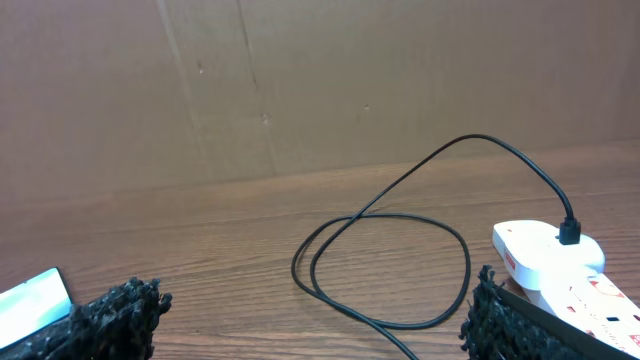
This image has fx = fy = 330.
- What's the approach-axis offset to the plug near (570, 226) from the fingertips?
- 6.1in.
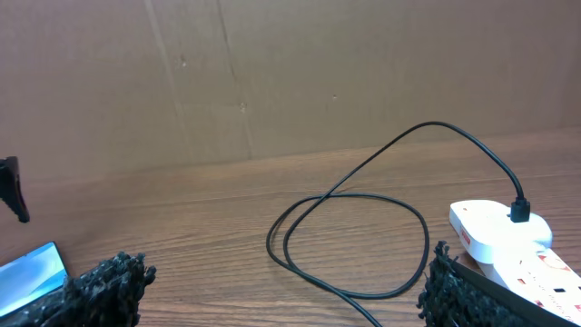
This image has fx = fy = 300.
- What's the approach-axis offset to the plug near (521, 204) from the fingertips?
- 6.1in.
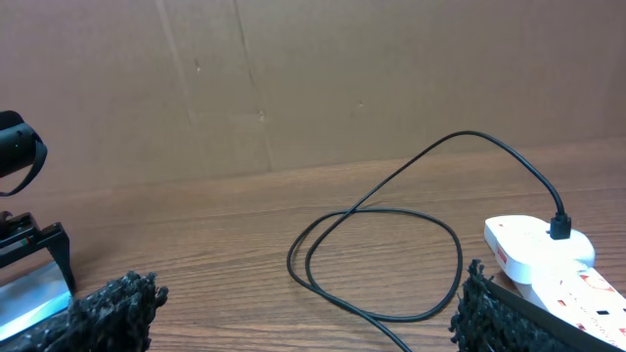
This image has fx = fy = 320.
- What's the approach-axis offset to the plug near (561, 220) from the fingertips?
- 6.1in.
